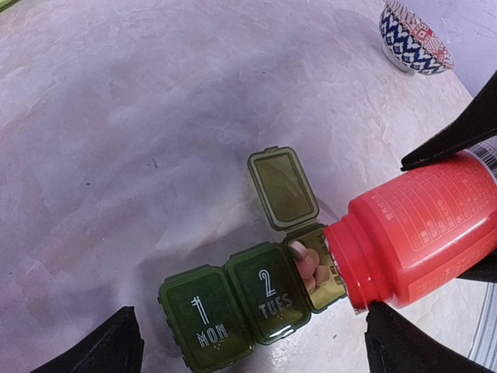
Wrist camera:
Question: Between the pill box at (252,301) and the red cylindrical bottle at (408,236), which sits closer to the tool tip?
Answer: The pill box.

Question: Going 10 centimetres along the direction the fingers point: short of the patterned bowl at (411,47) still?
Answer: Yes.

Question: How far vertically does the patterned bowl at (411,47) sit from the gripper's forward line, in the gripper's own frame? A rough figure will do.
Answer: 12 centimetres up.

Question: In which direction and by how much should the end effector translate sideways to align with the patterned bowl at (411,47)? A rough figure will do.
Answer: 18 centimetres to the right.

